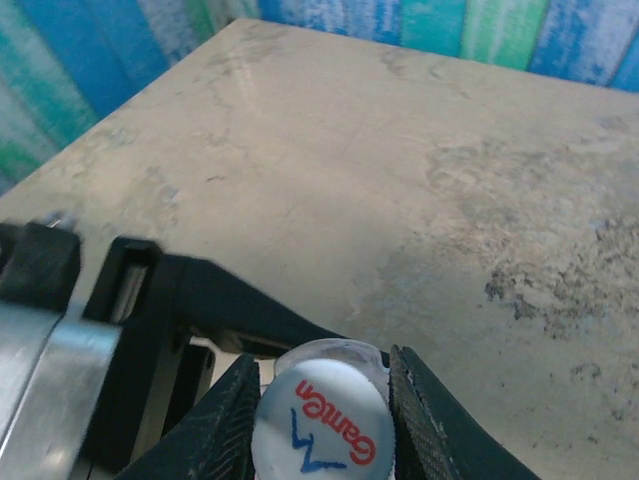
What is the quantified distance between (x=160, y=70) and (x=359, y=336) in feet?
2.072

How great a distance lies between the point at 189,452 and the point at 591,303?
0.357 meters

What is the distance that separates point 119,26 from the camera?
0.620 meters

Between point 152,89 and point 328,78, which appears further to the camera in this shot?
point 152,89

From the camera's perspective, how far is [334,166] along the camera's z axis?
454 millimetres

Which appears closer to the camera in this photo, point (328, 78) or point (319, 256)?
point (319, 256)

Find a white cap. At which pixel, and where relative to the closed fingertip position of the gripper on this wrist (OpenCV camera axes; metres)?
[321, 428], offset (-0.001, 0.007, -0.015)

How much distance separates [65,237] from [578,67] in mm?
590

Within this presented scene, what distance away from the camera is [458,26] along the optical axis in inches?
20.92

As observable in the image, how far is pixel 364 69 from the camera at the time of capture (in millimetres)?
562

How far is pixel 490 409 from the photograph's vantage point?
0.931ft

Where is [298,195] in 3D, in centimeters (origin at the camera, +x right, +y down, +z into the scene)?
(-2.4, -4.7, 43.7)

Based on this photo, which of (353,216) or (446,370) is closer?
(446,370)

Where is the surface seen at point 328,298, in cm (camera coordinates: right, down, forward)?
(0.9, 5.5, 35.7)

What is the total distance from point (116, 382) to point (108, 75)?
67.6 cm

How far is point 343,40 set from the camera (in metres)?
0.617

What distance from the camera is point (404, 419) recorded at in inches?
3.08

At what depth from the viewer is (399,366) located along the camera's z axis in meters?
0.083
